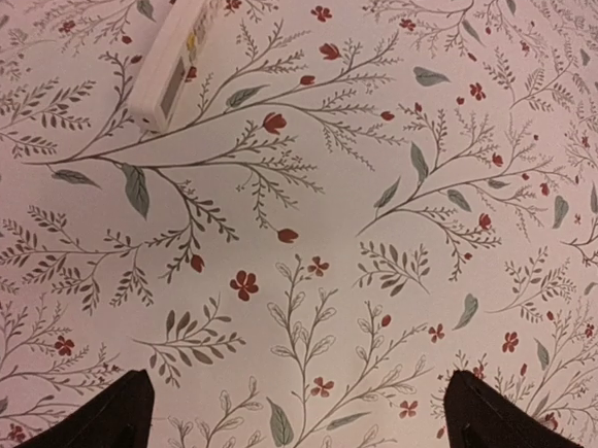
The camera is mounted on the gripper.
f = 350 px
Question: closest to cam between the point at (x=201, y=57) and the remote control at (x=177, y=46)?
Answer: The remote control at (x=177, y=46).

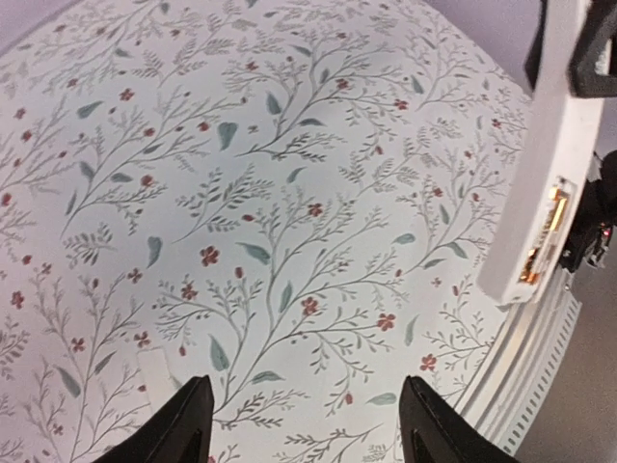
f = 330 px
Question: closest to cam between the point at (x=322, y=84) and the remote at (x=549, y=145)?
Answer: The remote at (x=549, y=145).

